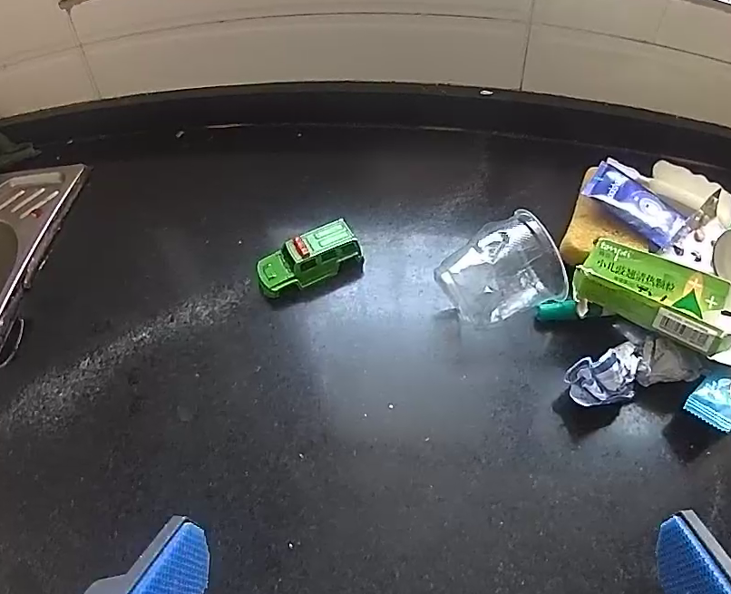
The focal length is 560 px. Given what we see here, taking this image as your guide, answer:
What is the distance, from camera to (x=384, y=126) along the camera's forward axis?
1.782 ft

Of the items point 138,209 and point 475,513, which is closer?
point 475,513

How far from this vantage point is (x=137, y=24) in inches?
19.08

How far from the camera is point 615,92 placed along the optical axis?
472 mm

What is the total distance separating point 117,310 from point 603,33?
480 mm

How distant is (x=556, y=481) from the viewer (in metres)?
0.315

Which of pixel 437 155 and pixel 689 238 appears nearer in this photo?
pixel 689 238

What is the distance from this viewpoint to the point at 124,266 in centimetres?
46.3

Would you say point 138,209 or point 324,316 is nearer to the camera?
point 324,316

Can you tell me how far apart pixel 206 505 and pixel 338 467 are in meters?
0.090

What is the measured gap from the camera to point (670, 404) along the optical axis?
1.104ft

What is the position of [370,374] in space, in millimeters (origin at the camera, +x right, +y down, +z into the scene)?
(3, 53, 375)

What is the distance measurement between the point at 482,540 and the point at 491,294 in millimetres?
166

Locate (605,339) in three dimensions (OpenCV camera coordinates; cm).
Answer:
(17.2, 2.8, 37.3)

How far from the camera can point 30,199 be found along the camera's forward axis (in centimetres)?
53.8

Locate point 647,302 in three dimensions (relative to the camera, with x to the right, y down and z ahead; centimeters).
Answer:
(18.2, 0.0, 33.0)

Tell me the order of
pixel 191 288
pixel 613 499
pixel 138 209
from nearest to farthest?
pixel 613 499 < pixel 191 288 < pixel 138 209

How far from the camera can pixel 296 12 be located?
0.464 m

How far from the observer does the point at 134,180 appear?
21.23 inches

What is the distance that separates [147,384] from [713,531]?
0.405m

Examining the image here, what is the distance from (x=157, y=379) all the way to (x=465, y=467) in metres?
0.230

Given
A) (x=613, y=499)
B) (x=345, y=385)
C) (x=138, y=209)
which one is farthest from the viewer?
(x=138, y=209)

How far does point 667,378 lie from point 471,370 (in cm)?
13.7
